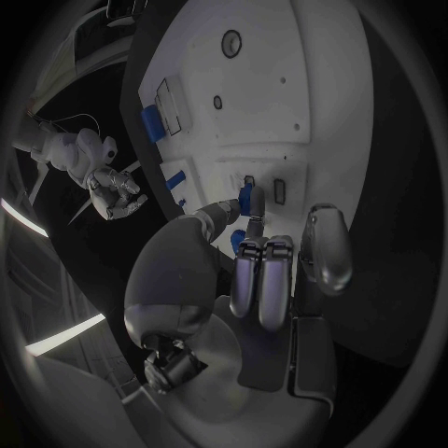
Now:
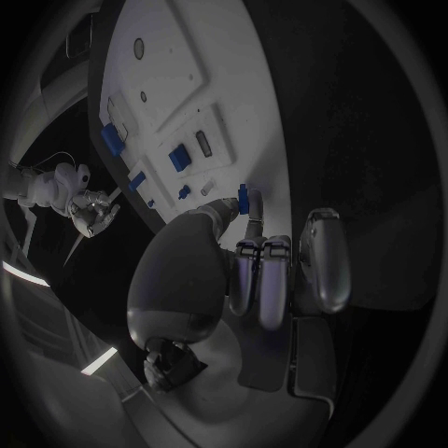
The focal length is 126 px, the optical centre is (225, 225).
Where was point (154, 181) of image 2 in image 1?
[194, 185]
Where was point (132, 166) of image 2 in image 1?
[168, 159]
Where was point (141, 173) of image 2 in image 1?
[181, 172]
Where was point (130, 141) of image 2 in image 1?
[176, 136]
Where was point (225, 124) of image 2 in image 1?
[307, 186]
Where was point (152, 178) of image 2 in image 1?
[193, 182]
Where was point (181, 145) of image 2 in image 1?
[252, 178]
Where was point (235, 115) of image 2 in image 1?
[321, 186]
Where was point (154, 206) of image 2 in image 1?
[184, 206]
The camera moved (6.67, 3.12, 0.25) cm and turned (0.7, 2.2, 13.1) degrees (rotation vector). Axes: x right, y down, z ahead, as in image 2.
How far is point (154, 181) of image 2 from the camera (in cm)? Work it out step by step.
Match in image 1: (194, 185)
Lens distortion: too large to triangulate
Depth ≈ 22.0 cm
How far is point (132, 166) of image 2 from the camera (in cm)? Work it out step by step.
Match in image 1: (168, 159)
Lens distortion: too large to triangulate
Depth ≈ 26.0 cm
